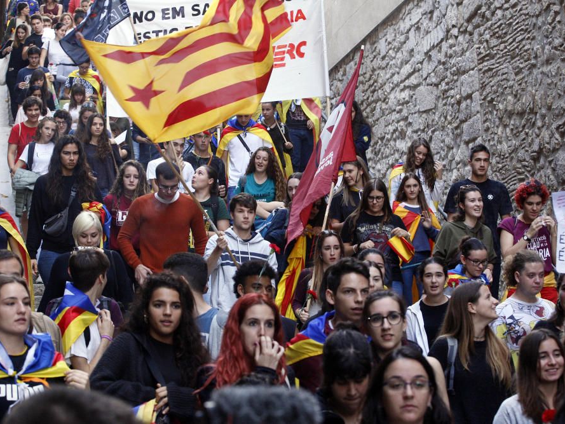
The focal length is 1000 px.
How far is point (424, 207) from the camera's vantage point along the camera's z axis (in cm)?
1021

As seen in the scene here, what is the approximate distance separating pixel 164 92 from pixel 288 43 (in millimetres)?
3472

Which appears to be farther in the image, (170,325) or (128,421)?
(170,325)

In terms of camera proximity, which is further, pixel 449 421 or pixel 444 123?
pixel 444 123

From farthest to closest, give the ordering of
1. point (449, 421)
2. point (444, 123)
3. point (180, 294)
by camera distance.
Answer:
point (444, 123), point (180, 294), point (449, 421)

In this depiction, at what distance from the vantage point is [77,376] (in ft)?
17.5

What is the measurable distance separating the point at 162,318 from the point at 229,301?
3.04m

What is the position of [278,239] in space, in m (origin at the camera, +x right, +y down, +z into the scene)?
(-0.04, 0.27, 10.06)

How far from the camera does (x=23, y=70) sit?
17.6 m

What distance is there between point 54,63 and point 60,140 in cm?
979

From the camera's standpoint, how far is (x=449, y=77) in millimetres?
13808

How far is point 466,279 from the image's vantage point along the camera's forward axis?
8.45 meters

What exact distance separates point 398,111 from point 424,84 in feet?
4.56

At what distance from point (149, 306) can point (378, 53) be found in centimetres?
1266

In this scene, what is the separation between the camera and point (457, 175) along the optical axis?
13.5 meters

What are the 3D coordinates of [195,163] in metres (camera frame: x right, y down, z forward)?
(-1.15, -0.64, 13.16)

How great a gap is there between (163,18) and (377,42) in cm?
700

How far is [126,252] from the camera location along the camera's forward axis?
8.91 metres

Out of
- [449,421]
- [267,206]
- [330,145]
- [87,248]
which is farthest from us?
[267,206]

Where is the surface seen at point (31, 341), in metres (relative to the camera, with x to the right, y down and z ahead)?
(-1.34, 0.69, 5.35)

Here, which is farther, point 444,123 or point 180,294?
point 444,123

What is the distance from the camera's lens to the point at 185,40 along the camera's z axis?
7.85 meters

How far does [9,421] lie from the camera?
172 cm
